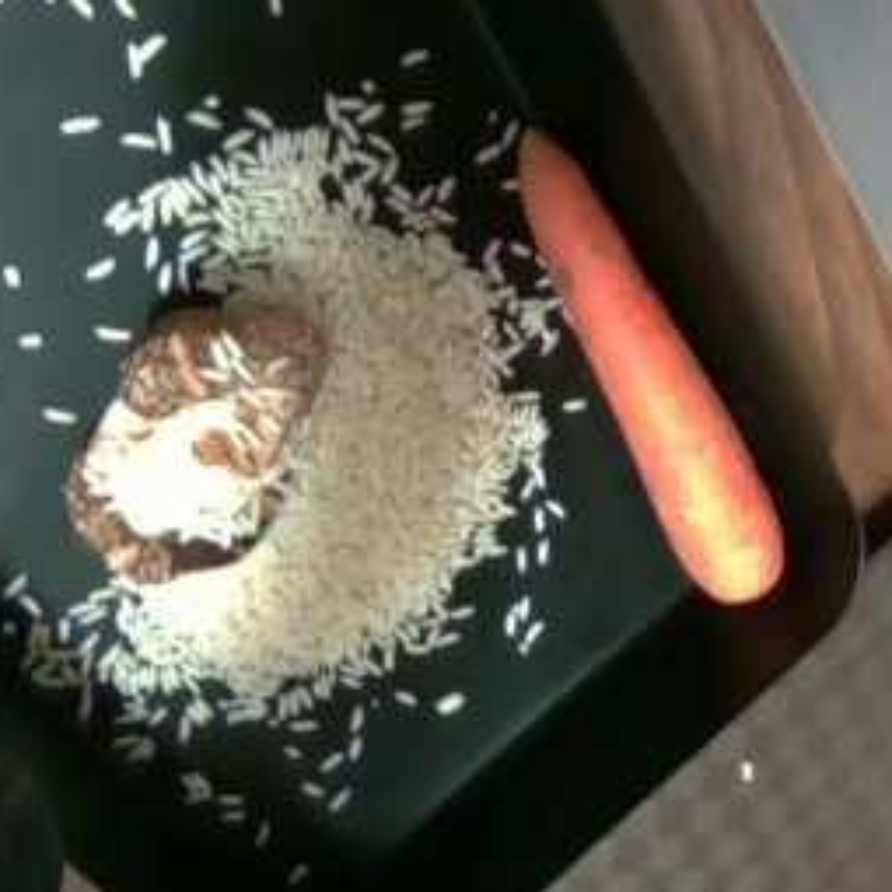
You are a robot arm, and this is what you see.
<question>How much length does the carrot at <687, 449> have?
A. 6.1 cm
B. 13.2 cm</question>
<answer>B</answer>
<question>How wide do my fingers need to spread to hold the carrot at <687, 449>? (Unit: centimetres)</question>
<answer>2.2 cm</answer>
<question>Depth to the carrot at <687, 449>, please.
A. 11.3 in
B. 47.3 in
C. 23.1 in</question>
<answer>A</answer>
